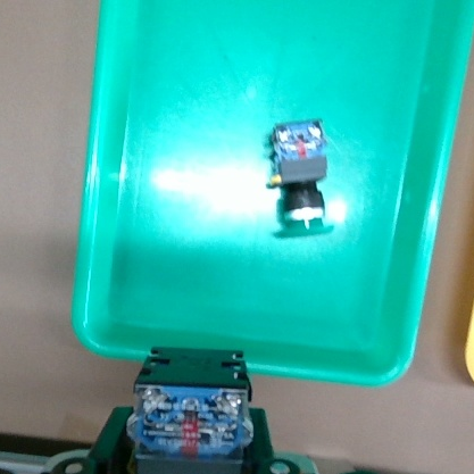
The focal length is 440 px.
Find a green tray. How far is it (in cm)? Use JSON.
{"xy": [188, 262], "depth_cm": 33.6}
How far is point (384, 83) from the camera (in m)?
0.323
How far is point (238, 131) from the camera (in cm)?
32.5
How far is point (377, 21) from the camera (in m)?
0.318
